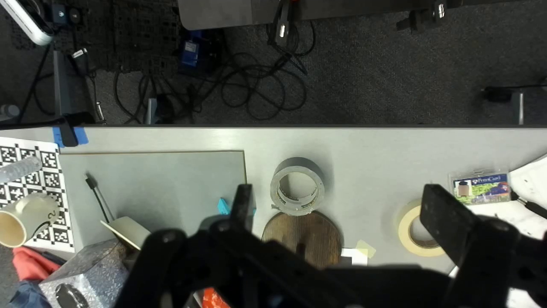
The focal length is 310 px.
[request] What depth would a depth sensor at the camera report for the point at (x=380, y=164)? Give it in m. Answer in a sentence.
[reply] From the look of it, the point at (x=380, y=164) is 0.602 m from the camera.
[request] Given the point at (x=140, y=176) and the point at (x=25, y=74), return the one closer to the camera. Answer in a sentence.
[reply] When the point at (x=140, y=176) and the point at (x=25, y=74) are compared by distance to the camera, the closer is the point at (x=140, y=176).
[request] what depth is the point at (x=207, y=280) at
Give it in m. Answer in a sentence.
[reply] From where the picture was taken, the point at (x=207, y=280) is about 0.116 m away.
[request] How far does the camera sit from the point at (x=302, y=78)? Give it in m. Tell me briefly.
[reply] The point at (x=302, y=78) is at a depth of 1.316 m.
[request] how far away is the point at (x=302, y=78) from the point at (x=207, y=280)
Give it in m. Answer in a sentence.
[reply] The straight-line distance between the point at (x=207, y=280) and the point at (x=302, y=78) is 1.262 m.
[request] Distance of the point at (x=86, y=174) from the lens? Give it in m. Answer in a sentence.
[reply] In this image, the depth of the point at (x=86, y=174) is roughly 0.697 m.
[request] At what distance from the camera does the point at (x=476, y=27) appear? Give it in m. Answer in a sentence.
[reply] The z-distance from the camera to the point at (x=476, y=27) is 1.177 m.
